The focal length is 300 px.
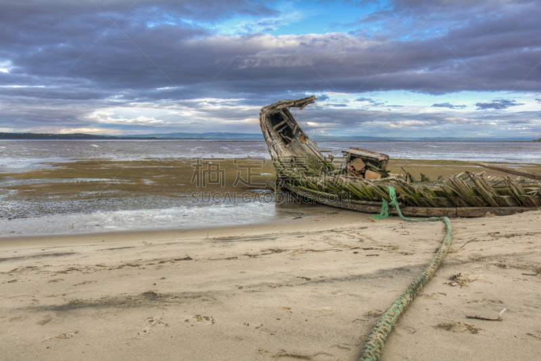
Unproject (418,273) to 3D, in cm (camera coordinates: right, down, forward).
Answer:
(171, 108, 349)

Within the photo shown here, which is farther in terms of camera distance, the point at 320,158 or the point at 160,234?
the point at 320,158

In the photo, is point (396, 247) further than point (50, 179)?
No

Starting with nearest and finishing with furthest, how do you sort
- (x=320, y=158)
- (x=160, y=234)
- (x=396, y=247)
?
(x=396, y=247)
(x=160, y=234)
(x=320, y=158)

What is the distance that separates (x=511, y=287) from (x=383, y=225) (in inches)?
153

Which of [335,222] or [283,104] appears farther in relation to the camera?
[283,104]

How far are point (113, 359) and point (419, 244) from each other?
451 centimetres

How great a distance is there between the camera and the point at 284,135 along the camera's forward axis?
15.2m

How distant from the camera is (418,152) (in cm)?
4200

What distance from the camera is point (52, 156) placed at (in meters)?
29.8

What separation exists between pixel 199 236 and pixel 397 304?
4.80m

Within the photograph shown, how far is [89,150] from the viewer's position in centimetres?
4325

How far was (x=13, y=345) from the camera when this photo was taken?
2287 millimetres

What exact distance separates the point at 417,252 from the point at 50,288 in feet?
15.5

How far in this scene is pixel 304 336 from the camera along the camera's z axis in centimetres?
229

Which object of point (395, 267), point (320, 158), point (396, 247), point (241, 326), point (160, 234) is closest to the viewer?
point (241, 326)

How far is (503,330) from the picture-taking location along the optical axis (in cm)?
223

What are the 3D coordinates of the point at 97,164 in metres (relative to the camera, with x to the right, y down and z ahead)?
(-12.81, -1.20, 22.28)

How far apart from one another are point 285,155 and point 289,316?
37.6ft

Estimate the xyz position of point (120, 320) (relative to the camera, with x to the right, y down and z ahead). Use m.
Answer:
(-1.29, 1.20, 2.59)

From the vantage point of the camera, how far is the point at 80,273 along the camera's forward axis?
3.91 metres

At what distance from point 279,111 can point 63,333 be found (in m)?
13.7

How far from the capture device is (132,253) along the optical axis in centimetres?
487
